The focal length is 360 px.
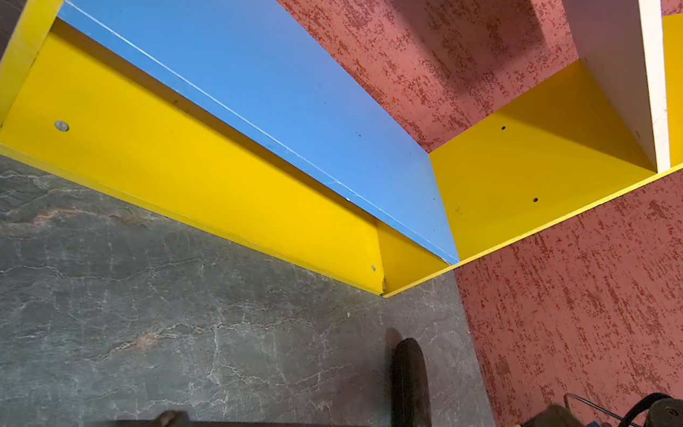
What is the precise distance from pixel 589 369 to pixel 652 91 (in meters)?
0.629

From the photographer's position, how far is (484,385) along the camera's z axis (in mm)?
838

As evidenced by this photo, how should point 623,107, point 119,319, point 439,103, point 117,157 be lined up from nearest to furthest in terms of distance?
point 119,319 → point 117,157 → point 623,107 → point 439,103

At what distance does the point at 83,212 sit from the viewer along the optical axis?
308 mm

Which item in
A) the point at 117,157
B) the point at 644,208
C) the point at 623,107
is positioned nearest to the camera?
the point at 117,157

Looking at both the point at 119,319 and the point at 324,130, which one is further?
the point at 324,130

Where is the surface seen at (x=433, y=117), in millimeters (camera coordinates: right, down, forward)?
(174, -167, 668)

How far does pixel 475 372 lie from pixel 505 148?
47.7 centimetres

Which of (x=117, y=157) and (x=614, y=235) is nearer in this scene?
(x=117, y=157)

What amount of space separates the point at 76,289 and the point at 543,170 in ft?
1.743

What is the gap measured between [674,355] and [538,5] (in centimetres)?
63.8

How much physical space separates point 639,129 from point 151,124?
0.519 metres

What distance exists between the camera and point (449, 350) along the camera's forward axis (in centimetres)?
71.2

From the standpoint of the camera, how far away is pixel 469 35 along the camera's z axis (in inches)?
21.23

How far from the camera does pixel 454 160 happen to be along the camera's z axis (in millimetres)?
595

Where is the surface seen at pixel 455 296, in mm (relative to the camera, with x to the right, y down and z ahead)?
(278, 189, 854)

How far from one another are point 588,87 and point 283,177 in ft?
1.429

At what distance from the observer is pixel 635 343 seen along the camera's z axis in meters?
0.677

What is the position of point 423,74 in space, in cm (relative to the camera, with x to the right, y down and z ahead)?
(13.5, -21.3, 58.9)

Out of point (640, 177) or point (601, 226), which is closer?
point (640, 177)

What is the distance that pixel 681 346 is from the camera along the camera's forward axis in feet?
2.065

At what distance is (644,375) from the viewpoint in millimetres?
652

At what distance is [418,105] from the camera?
64.2cm
